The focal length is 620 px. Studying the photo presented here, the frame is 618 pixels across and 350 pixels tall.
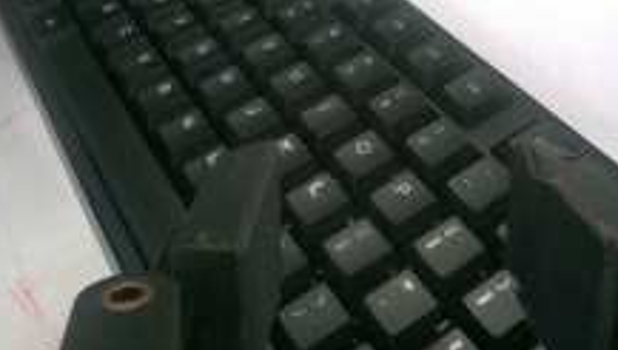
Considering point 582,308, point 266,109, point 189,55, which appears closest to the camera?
point 582,308

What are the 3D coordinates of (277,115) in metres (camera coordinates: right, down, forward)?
(-0.010, -0.019, 0.200)

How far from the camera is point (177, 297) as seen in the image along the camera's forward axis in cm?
7.0

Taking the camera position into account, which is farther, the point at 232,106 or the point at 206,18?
the point at 206,18

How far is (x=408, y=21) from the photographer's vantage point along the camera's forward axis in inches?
8.19

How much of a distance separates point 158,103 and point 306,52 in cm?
5.2

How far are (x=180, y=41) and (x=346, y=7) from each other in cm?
6.0

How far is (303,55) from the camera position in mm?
212

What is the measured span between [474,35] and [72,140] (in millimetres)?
149

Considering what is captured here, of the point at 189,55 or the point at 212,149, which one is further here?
the point at 189,55

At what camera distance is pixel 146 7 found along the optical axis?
0.236 metres

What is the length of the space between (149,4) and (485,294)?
166 mm

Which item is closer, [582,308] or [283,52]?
[582,308]

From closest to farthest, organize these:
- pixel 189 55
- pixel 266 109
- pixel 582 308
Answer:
pixel 582 308
pixel 266 109
pixel 189 55

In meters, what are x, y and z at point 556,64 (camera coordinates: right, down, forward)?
(0.090, -0.040, 0.219)

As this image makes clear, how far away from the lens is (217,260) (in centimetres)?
7.3

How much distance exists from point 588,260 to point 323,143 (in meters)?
0.115

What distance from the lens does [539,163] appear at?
0.297 ft

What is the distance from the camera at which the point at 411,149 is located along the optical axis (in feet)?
0.574

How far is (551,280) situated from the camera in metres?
0.085

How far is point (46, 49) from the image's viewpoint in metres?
0.232

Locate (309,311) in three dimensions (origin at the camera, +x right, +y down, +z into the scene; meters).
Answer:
(0.000, 0.033, 0.151)
